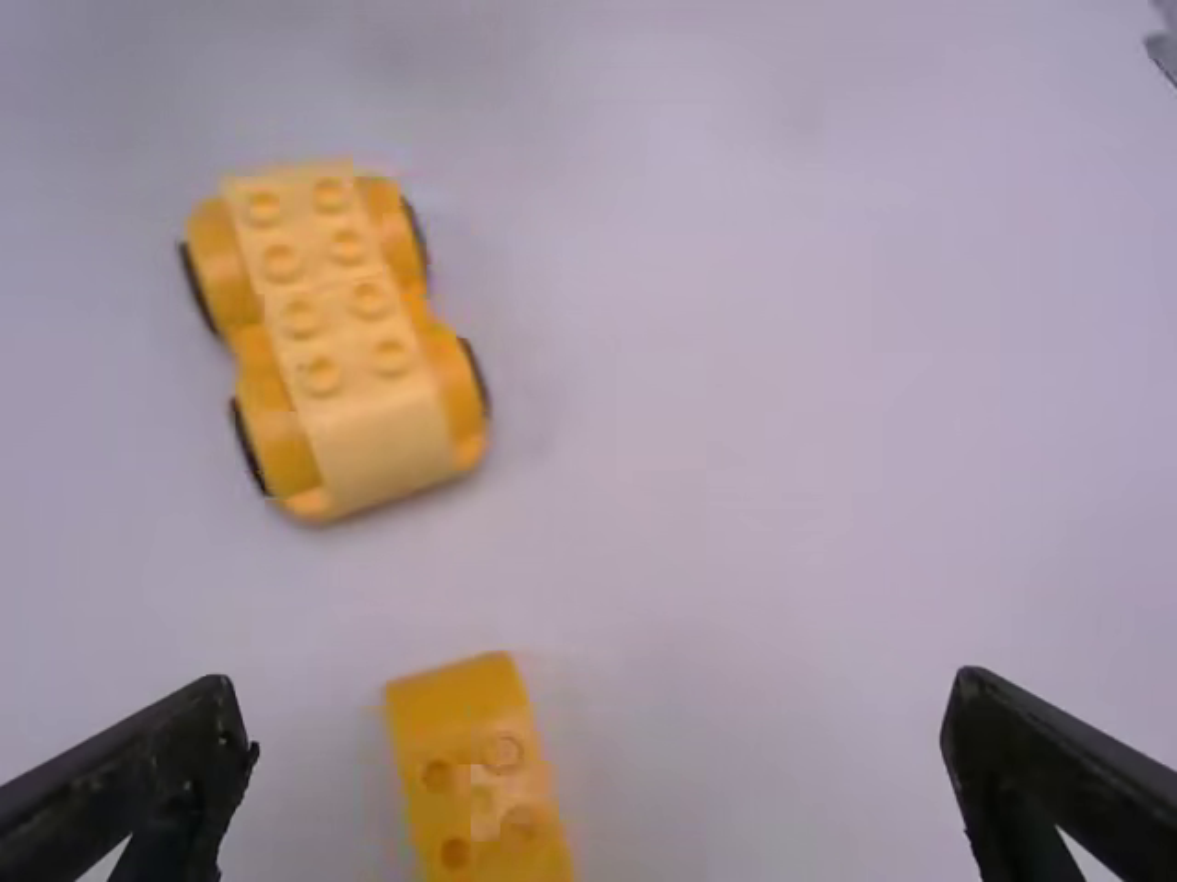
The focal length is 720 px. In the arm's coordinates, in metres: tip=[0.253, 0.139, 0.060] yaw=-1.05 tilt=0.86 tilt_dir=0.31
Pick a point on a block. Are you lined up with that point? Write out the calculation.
Block: pixel (475, 772)
Going straight down, the gripper lands at: (522, 725)
Offset right in the image ≈ -0.010 m
Offset up in the image ≈ -0.009 m
Image right, in the arm's axes = (cos(yaw), sin(yaw)) = (cos(-1.05), sin(-1.05)) = (0.498, -0.867)
Image up, in the arm's axes = (-sin(yaw), cos(yaw)) = (0.867, 0.498)
Move = offset right × image right + offset up × image up = -0.010 × (0.498, -0.867) + (-0.009) × (0.867, 0.498) = (-0.013, 0.004) m
New position = tip + move = (0.253, 0.139) + (-0.013, 0.004) = (0.240, 0.143) m
Distance to move = √((-0.013)² + 0.004²) = 0.014 m
Lined up (within 0.02 m)? 0.014 < 0.02, so yes
